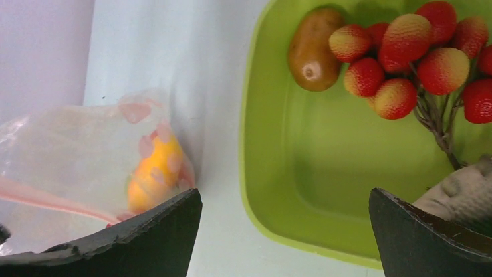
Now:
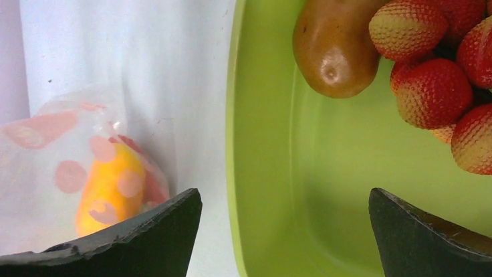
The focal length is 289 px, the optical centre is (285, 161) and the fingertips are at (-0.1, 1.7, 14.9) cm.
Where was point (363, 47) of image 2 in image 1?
[328, 56]
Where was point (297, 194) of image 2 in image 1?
[287, 162]
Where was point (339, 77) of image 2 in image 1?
[315, 75]
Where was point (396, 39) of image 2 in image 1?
[342, 46]
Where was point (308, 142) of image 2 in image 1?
[296, 125]
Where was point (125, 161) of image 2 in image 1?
[170, 147]
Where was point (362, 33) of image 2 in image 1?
[327, 47]
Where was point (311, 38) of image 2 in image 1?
[298, 51]
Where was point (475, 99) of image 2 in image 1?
[386, 78]
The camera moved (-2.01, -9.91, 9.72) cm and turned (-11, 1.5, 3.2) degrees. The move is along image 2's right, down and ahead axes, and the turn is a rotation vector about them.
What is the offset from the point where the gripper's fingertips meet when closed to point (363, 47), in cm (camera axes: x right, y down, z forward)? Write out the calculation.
Match in image 1: (328, 56)
Lens distortion: small
Without the rotation = (328, 56) rotated by (11, -1.5, -3.2) degrees = (316, -14)
Parallax in y = -14 - 47 = -61 px
Pixels from centre = -14 - 161 = -175 px
Depth = (focal length × move down - pixels from centre × move ahead) / parallax = (289 × (-9.91) - (-175) × 9.72) / (-61) = (-2863.99 - (-1701)) / (-61) = -1162.99 / (-61) = 19.1 cm
Right of the camera = (x - centre x) × depth / focal length = (363 - 285) × 19.1 / 289 = 5.2 cm
Down from the camera = (y - centre y) × depth / focal length = (47 - 161) × 19.1 / 289 = -7.5 cm
Offset = (right, down, depth) - fingertips = (5.2, -7.5, 19.1) - (-0.1, 1.7, 14.9) = (5.3, -9.2, 4.2) cm
Between the fingers? no
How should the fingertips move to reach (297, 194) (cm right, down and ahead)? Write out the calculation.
Match in image 1: (287, 162)
Lens distortion: small
Without the rotation = (287, 162) rotated by (11, -1.5, -3.2) degrees = (278, 106)
Parallax in y = 106 - 194 = -88 px
Pixels from centre = 106 - 161 = -55 px
Depth = (focal length × move down - pixels from centre × move ahead) / parallax = (289 × (-9.91) - (-55) × 9.72) / (-88) = (-2863.99 - (-534.6)) / (-88) = -2329.39 / (-88) = 26.5 cm
Right of the camera = (x - centre x) × depth / focal length = (297 - 285) × 26.5 / 289 = 1.1 cm
Down from the camera = (y - centre y) × depth / focal length = (194 - 161) × 26.5 / 289 = 3.0 cm
Offset = (right, down, depth) - fingertips = (1.1, 3.0, 26.5) - (-0.1, 1.7, 14.9) = (1.2, 1.3, 11.6) cm
Between the fingers? no
